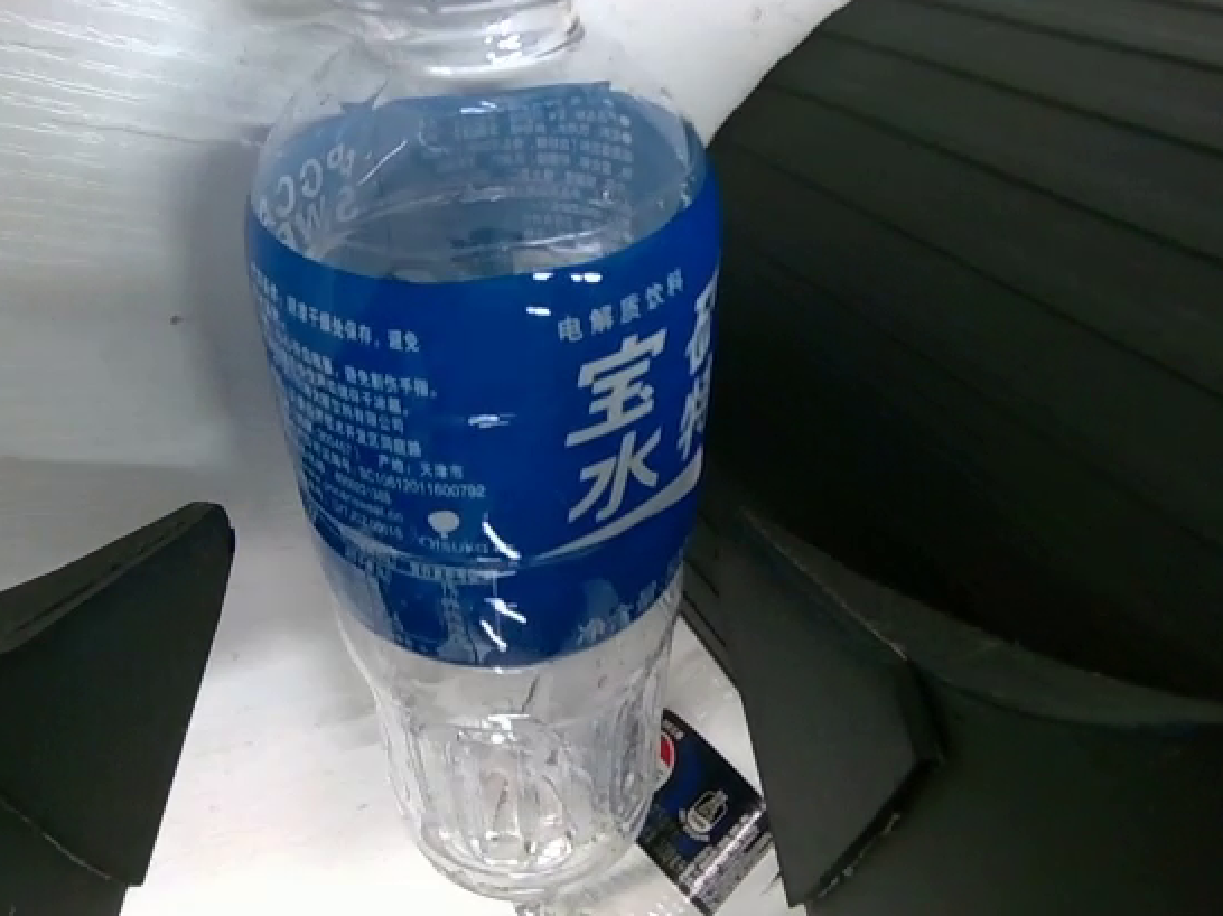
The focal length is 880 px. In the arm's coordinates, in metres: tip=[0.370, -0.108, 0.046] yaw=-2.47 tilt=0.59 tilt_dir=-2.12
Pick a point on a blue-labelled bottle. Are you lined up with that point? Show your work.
Blue-labelled bottle: pixel (484, 207)
Where the gripper would land: (468, 526)
Error right in the picture ≈ -0.005 m
Error up in the picture ≈ 0.066 m
Picture right, in the arm's axes = (cos(yaw), sin(yaw)) = (cos(-2.47), sin(-2.47)) = (-0.783, -0.622)
Picture up, in the arm's axes = (-sin(yaw), cos(yaw)) = (0.622, -0.783)
Move = error right × picture right + error up × picture up = -0.005 × (-0.783, -0.622) + 0.066 × (0.622, -0.783) = (0.045, -0.049) m
New position = tip + move = (0.370, -0.108) + (0.045, -0.049) = (0.415, -0.157) m
Length of the move = √(0.045² + (-0.049)²) = 0.067 m
Lined up (within 0.02 m)? 0.067 ≥ 0.02, so no
